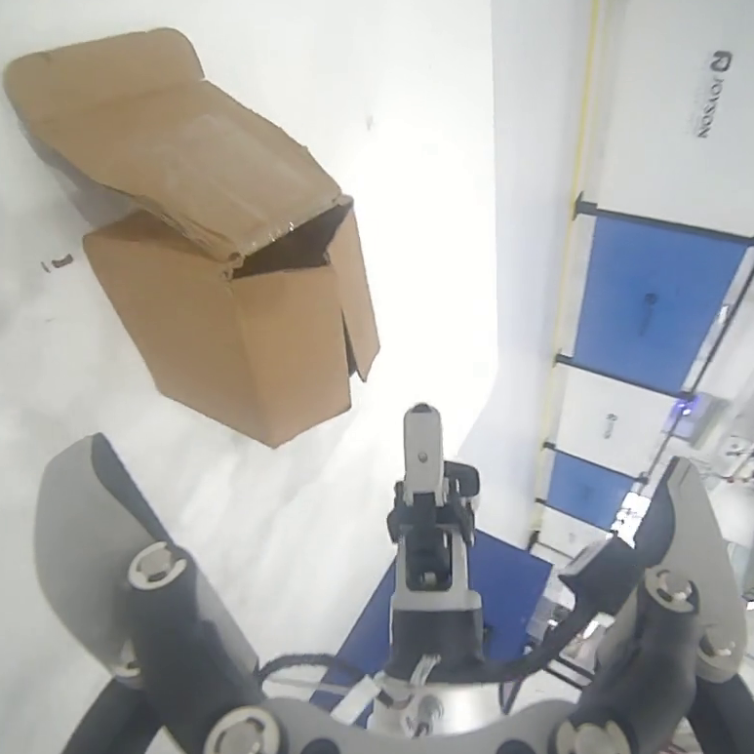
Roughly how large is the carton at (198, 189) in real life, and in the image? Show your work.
Actual span ≈ 16.4 cm
Edges: (119, 36), (318, 422)
Span in pixels = √((318 − 119)² + (422 − 36)²) = 434 px
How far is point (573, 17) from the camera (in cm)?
203.9
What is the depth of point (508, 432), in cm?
379.6
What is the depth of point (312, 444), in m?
0.37
